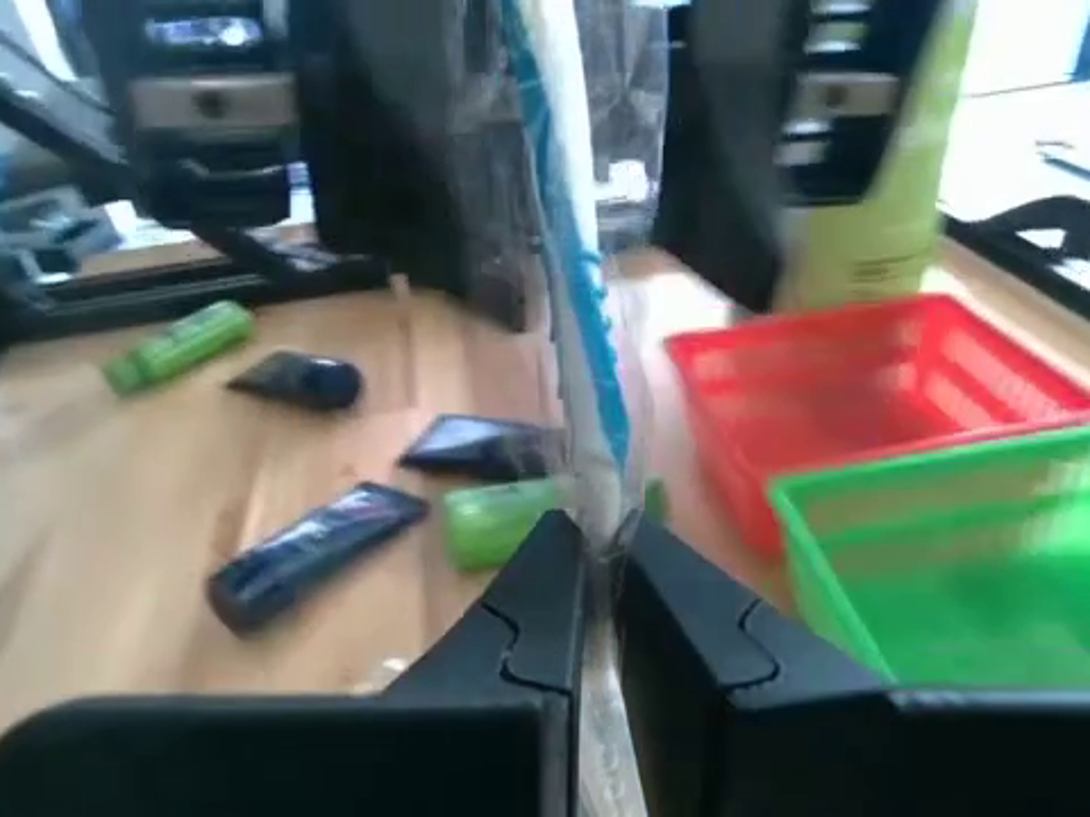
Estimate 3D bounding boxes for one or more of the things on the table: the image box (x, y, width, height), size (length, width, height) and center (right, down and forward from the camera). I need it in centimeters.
- black tube: [207, 483, 220, 150], [9.8, 2.9, 2.6], [-9.9, 6.1, 32.3] cm

